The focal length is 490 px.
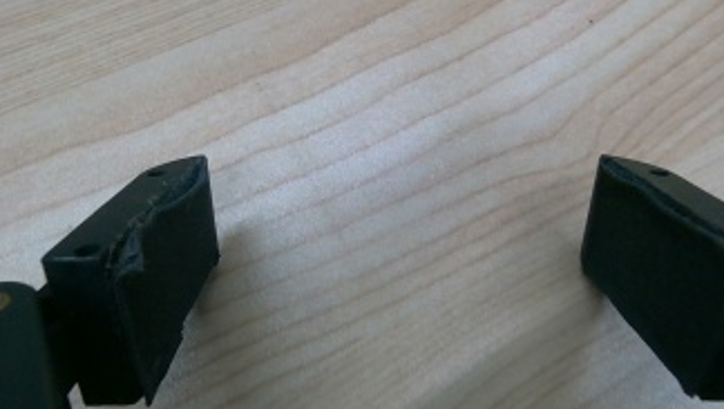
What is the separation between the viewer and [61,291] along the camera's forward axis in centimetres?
6.2

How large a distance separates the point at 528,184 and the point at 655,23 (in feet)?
0.211

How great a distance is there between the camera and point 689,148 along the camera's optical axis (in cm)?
11.3

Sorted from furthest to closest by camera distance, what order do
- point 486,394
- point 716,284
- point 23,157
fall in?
1. point 23,157
2. point 486,394
3. point 716,284

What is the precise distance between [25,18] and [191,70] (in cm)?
5.0

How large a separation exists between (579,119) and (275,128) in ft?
0.241

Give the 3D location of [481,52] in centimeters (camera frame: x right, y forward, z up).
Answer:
(3.1, 12.5, 3.9)

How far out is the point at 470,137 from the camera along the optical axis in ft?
0.376

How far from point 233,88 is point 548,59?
8.1 centimetres

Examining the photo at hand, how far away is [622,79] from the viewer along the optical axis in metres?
0.121

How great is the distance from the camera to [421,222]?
10.6 centimetres

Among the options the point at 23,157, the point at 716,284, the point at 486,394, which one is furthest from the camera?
the point at 23,157

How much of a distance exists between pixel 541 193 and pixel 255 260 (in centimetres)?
6.5

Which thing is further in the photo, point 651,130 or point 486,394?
point 651,130

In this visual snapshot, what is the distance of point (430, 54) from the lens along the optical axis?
12.5cm

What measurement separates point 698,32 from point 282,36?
0.365 feet

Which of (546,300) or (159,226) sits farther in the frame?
(546,300)

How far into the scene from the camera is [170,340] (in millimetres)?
76

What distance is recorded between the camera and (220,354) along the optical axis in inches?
3.74

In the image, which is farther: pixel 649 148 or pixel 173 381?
pixel 649 148

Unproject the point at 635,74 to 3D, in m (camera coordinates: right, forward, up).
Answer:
(0.070, 0.122, 0.033)

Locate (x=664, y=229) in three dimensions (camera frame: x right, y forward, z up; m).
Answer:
(0.046, 0.072, -0.004)

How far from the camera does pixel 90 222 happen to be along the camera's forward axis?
0.070 m
